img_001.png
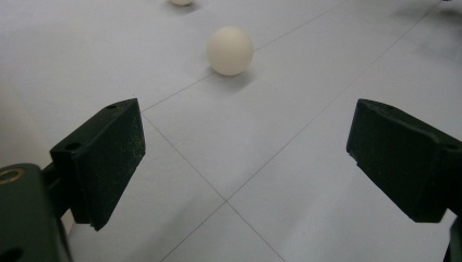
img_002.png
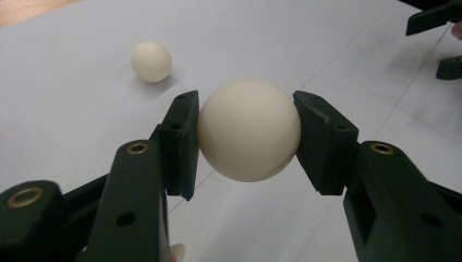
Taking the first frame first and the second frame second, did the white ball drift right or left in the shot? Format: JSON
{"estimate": "left"}
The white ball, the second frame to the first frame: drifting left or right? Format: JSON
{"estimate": "right"}
